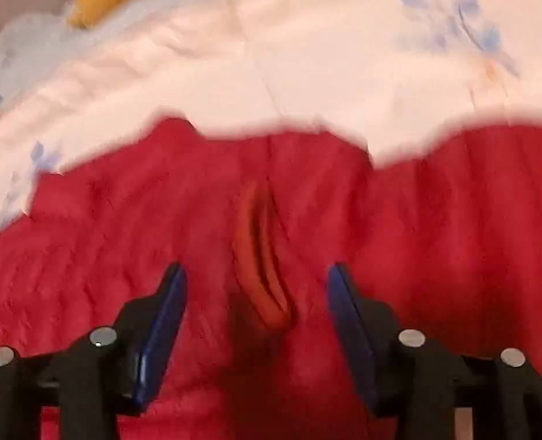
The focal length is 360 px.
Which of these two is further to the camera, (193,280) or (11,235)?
(11,235)

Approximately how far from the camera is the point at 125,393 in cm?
6.7

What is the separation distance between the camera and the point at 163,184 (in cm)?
25.1

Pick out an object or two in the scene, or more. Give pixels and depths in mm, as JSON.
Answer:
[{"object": "bedspread", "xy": [312, 54], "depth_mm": 340}]

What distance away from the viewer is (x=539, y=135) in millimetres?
155

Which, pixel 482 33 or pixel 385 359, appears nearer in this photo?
pixel 385 359

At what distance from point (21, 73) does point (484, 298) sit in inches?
33.89

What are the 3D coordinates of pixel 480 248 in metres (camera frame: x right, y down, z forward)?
(0.095, 0.015, 0.141)

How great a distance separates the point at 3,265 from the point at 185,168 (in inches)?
8.03

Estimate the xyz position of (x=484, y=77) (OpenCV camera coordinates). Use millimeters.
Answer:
(183, -113, 243)

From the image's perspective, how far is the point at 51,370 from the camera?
2.70 inches

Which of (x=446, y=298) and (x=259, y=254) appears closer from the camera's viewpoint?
(x=446, y=298)

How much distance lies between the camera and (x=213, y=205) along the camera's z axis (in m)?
0.222

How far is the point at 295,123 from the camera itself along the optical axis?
0.936 ft

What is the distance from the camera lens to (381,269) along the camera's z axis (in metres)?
0.161

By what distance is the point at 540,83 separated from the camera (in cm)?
21.9

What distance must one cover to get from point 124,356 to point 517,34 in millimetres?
407

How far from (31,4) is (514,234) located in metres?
1.430
